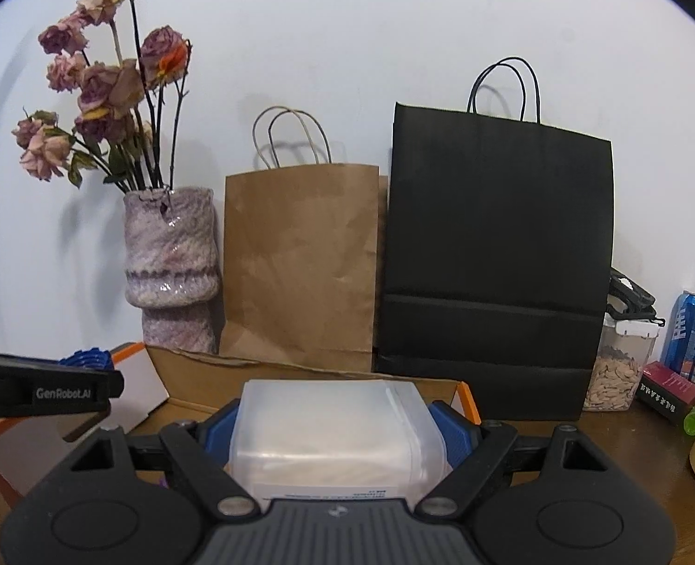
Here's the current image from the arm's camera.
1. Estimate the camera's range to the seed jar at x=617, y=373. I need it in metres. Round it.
approximately 0.32 m
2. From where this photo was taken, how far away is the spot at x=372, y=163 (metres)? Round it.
approximately 0.44 m
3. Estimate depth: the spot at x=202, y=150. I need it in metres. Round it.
approximately 0.47 m
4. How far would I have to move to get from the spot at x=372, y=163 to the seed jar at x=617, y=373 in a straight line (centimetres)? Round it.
approximately 41 cm
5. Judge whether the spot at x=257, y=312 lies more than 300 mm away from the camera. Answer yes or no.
yes
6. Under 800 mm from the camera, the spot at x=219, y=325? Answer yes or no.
yes
